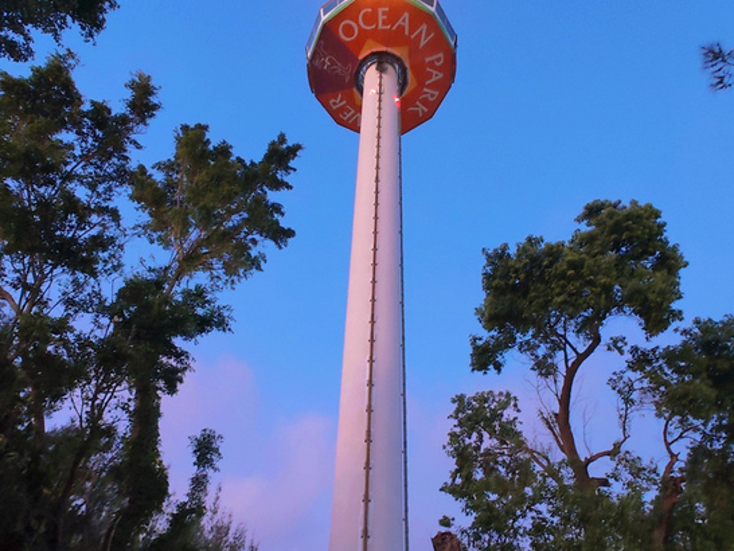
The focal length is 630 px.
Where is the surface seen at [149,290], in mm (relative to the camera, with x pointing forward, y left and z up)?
(9738, 3369, -253)

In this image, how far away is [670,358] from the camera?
33.0ft

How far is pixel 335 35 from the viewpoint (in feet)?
71.4

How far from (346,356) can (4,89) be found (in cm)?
872

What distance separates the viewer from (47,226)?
934 cm

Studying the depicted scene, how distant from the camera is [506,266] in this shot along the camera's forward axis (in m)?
11.7

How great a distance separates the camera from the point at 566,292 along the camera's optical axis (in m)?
10.7

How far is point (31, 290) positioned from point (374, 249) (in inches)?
345

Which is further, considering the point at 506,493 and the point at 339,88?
the point at 339,88

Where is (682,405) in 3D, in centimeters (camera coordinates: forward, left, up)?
(934, -465, -193)

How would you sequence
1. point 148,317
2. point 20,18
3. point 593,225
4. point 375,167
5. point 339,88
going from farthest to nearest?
point 339,88, point 375,167, point 593,225, point 148,317, point 20,18

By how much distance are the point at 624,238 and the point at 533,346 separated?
7.90ft

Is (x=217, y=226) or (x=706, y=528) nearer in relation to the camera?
(x=706, y=528)

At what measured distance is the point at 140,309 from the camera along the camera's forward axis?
31.2 ft

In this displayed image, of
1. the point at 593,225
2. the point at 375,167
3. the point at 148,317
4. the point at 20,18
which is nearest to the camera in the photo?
the point at 20,18

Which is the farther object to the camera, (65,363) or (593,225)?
(593,225)

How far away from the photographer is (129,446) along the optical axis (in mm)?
9549

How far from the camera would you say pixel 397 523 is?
1279 cm

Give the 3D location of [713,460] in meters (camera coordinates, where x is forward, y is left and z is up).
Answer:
(9.57, -5.25, -2.82)

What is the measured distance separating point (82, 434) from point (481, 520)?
228 inches

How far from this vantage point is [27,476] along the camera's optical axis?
8028mm

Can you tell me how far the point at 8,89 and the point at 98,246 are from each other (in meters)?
3.12

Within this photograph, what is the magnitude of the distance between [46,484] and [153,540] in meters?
3.09
